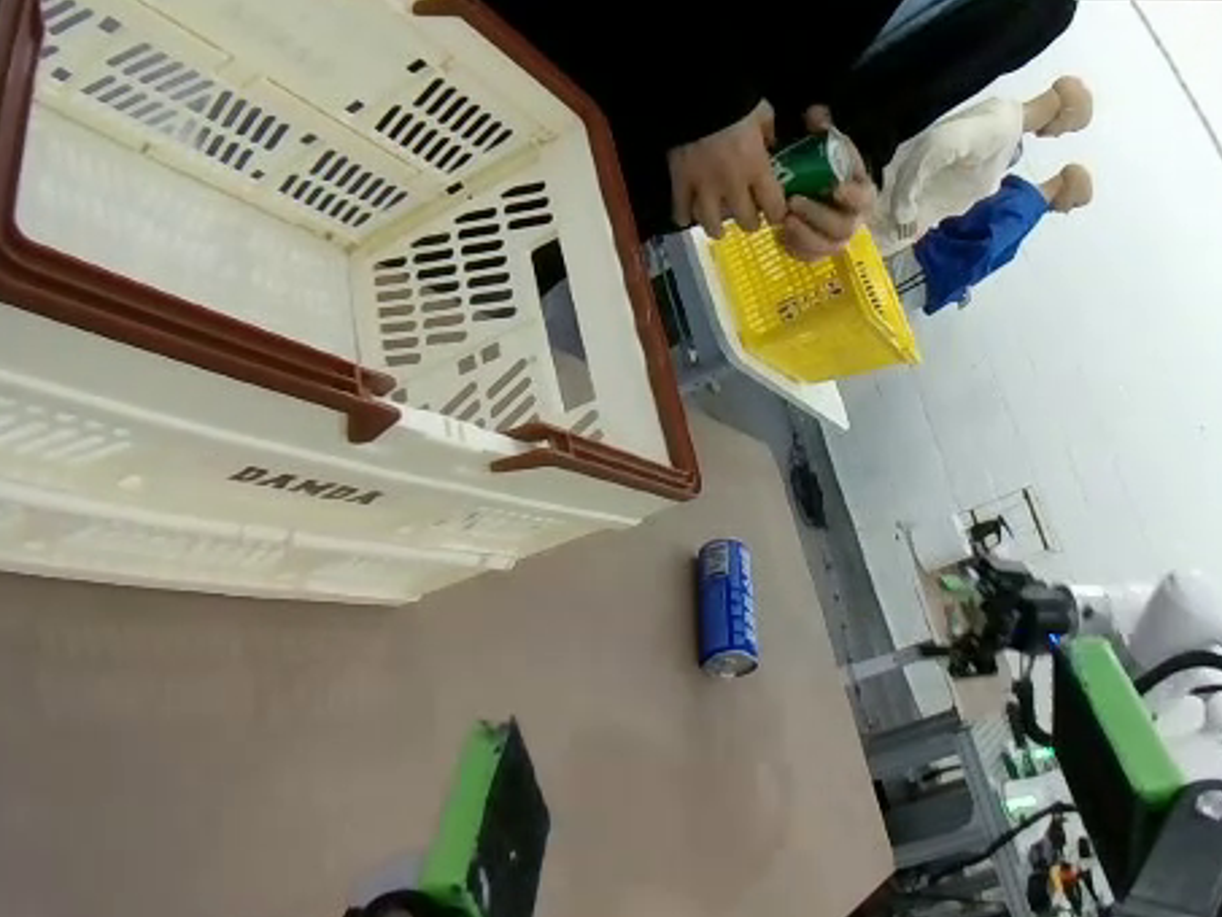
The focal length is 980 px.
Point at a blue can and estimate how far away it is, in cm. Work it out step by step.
Position in the image: (726, 565)
Edge pixels: (722, 540), (730, 677)
Span in pixels = sqrt((730 - 722)^2 + (677 - 540)^2) = 137 px
Real span: about 13.5 cm
Distance = focal length * real span / span in pixels = 980 * 13.5 / 137 = 96.6 cm
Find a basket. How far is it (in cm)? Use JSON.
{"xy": [230, 187], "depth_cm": 51.7}
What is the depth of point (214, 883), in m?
0.35
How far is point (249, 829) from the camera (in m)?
0.38
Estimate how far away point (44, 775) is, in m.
0.29
